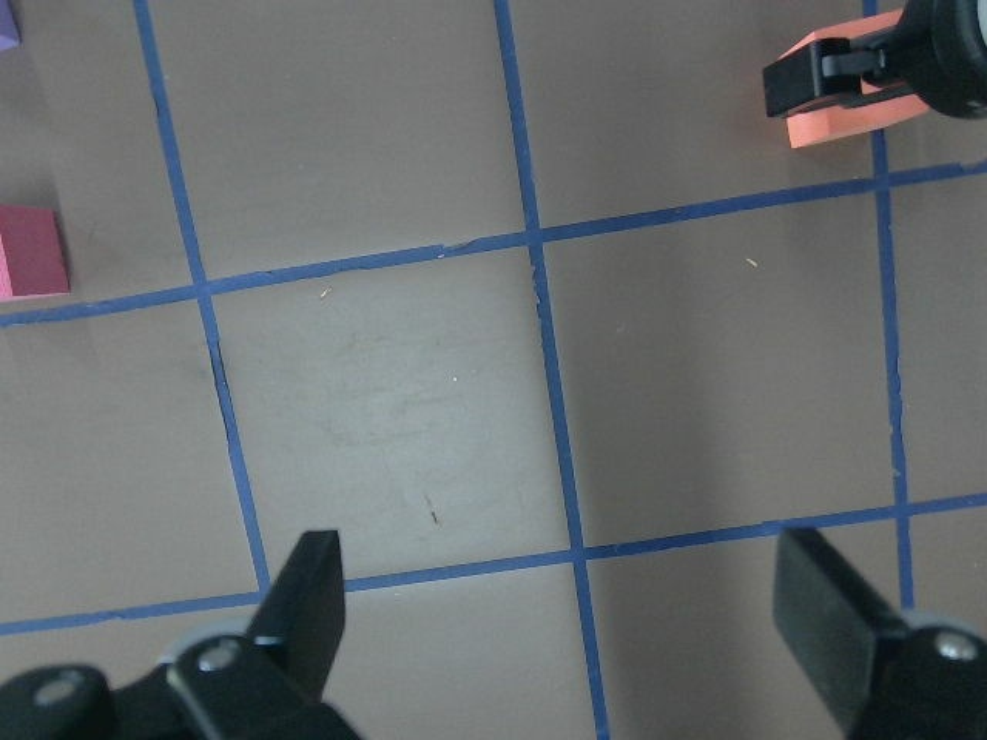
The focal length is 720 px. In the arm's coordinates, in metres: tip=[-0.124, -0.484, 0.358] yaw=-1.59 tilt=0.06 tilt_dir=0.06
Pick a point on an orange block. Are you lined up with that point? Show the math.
Orange block: pixel (827, 124)
Going straight down, the gripper lands at: (537, 349)
Gap right in the picture ~ 0.176 m
Gap up in the picture ~ 0.143 m
Picture right, in the arm's axes = (cos(yaw), sin(yaw)) = (cos(-1.59), sin(-1.59)) = (-0.019, -1.000)
Picture up, in the arm's axes = (-sin(yaw), cos(yaw)) = (1.000, -0.019)
Move = gap right * picture right + gap up * picture up = 0.176 * (-0.019, -1.000) + 0.143 * (1.000, -0.019) = (0.140, -0.179) m
Target = tip + move = (-0.124, -0.484) + (0.140, -0.179) = (0.016, -0.663) m
Length of the move = sqrt(0.140**2 + (-0.179)**2) = 0.227 m
Lined up (within 0.02 m)? 0.227 >= 0.02, so no
